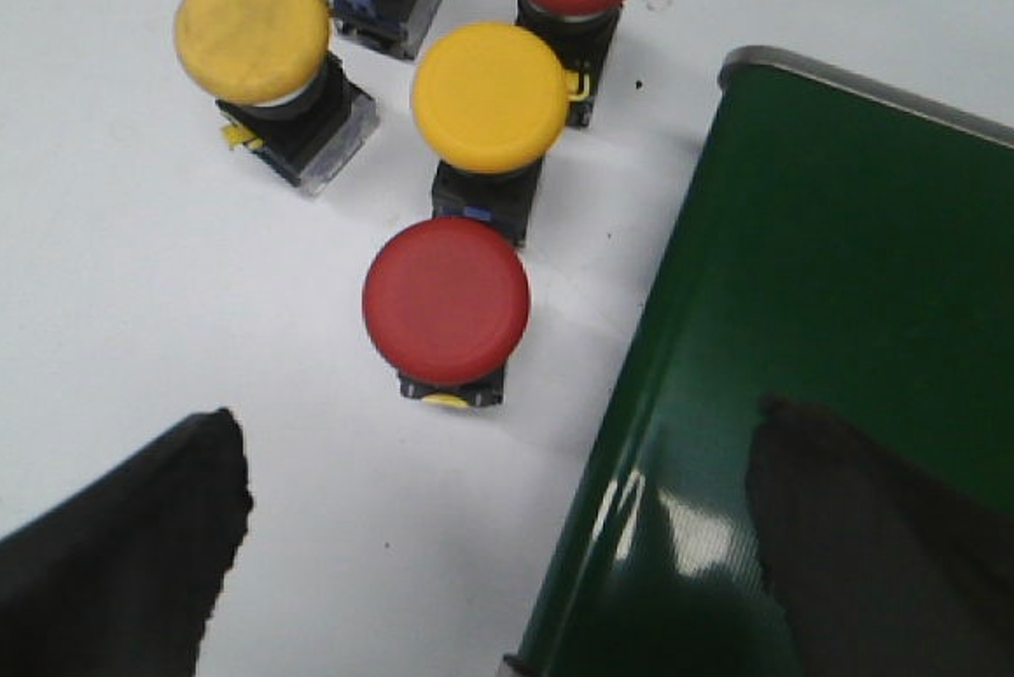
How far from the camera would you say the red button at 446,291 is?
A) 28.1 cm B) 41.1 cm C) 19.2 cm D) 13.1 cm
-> C
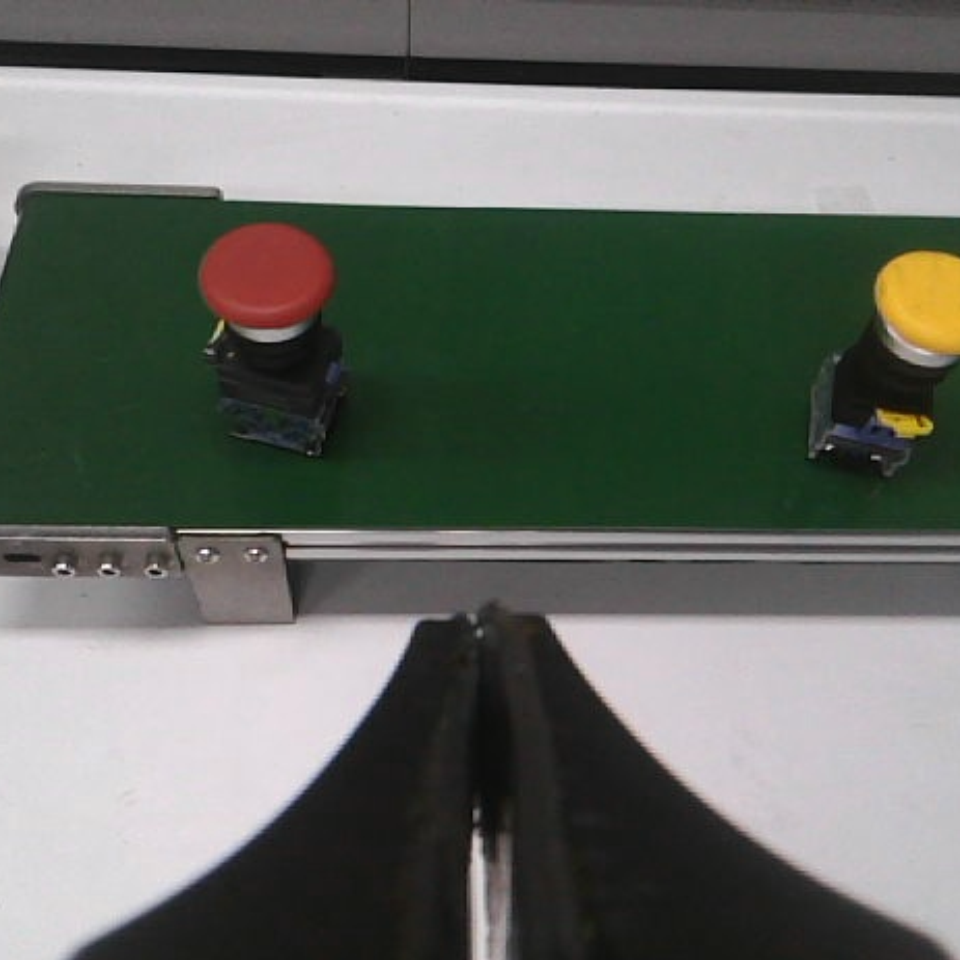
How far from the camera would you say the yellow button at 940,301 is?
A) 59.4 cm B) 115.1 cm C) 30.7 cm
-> C
